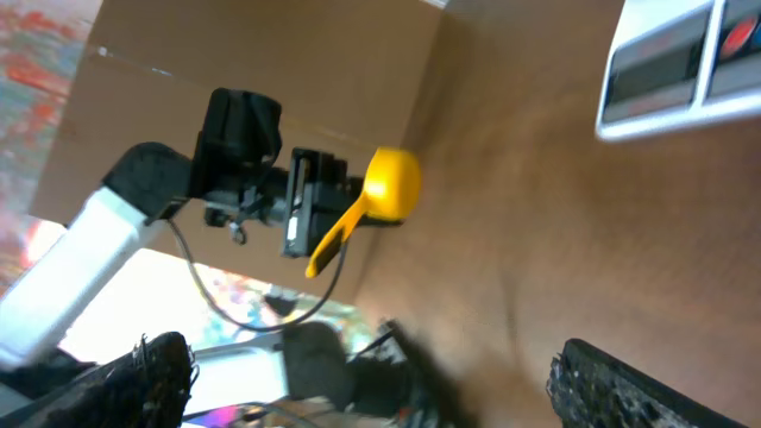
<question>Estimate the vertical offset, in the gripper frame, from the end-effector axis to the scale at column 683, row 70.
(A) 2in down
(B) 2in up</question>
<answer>(B)</answer>
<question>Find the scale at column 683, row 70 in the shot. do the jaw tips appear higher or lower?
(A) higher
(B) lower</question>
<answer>(B)</answer>
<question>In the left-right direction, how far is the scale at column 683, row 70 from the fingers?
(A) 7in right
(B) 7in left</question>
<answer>(A)</answer>
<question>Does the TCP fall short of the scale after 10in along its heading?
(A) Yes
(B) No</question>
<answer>(B)</answer>
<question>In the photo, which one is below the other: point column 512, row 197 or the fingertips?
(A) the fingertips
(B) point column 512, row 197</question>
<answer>(A)</answer>
